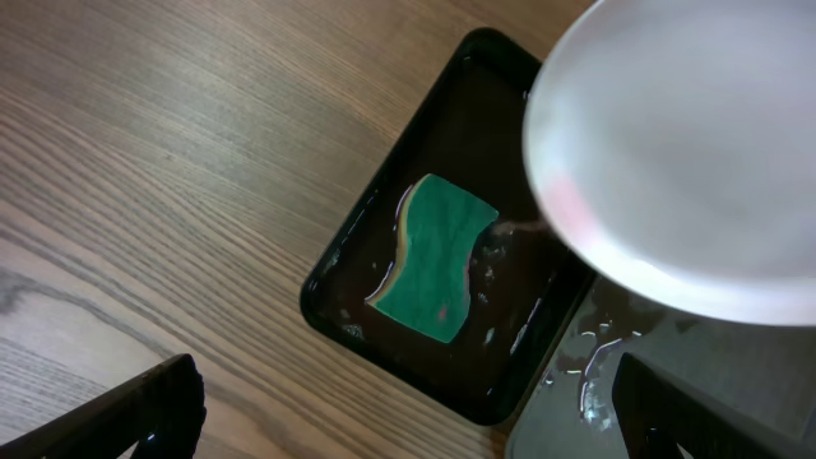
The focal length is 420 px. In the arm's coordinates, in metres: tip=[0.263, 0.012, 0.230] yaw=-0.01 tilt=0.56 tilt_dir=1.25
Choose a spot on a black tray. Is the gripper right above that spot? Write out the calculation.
Black tray: pixel (334, 273)
Where the gripper would land: (350, 292)
Error right in the picture: about -0.013 m
Error up in the picture: about 0.015 m
Picture right, in the arm's axes = (cos(yaw), sin(yaw)) = (cos(-0.01), sin(-0.01)) = (1.000, -0.010)
Picture up, in the arm's axes = (-sin(yaw), cos(yaw)) = (0.010, 1.000)
Move = error right * picture right + error up * picture up = -0.013 * (1.000, -0.010) + 0.015 * (0.010, 1.000) = (-0.013, 0.015) m
New position = tip + move = (0.263, 0.012) + (-0.013, 0.015) = (0.250, 0.027) m
Distance to move = sqrt((-0.013)^2 + 0.015^2) = 0.01985 m
Lined up (within 0.02 m)? 0.01985 < 0.02, so yes
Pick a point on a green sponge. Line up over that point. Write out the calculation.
Green sponge: pixel (434, 256)
Where the gripper would land: (350, 292)
Error right in the picture: about 0.066 m
Error up in the picture: about 0.030 m
Picture right, in the arm's axes = (cos(yaw), sin(yaw)) = (cos(-0.01), sin(-0.01)) = (1.000, -0.010)
Picture up, in the arm's axes = (-sin(yaw), cos(yaw)) = (0.010, 1.000)
Move = error right * picture right + error up * picture up = 0.066 * (1.000, -0.010) + 0.030 * (0.010, 1.000) = (0.066, 0.029) m
New position = tip + move = (0.263, 0.012) + (0.066, 0.029) = (0.329, 0.041) m
Distance to move = sqrt(0.066^2 + 0.029^2) = 0.072 m
Lined up before moving (within 0.02 m)? 0.072 >= 0.02, so no
